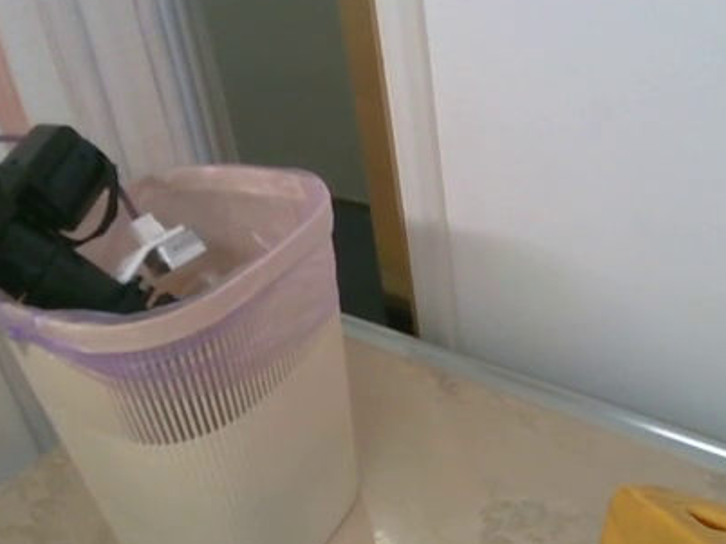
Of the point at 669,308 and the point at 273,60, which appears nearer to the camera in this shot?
the point at 669,308

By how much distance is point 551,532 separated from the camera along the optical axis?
2.038 feet

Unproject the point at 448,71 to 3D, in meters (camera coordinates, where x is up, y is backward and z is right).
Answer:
(0.213, -0.767, 0.089)

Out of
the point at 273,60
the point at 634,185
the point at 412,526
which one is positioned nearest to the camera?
the point at 412,526

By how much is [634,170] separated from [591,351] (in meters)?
0.222

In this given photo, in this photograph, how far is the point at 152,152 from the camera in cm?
89.2

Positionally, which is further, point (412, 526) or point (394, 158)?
point (394, 158)

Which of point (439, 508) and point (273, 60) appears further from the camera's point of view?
point (273, 60)

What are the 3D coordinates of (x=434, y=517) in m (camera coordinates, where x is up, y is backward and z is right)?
(-0.219, -0.648, 0.062)

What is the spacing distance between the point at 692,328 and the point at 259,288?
459 millimetres

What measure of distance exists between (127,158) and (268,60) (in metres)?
1.923

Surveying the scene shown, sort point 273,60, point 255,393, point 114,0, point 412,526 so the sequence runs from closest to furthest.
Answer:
point 255,393
point 412,526
point 114,0
point 273,60

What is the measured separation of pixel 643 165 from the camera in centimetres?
67.4

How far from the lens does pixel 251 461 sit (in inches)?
20.13

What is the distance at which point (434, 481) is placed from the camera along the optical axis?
0.685 metres

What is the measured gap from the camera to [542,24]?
673mm

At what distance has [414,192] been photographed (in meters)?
0.880

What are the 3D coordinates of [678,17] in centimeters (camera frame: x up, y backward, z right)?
(20.5, -59.7, 25.1)

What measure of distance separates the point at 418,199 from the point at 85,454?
502 mm

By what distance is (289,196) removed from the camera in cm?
59.9

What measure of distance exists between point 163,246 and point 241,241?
0.391ft

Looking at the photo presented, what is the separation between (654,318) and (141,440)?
515 millimetres

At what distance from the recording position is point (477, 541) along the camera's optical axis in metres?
0.620
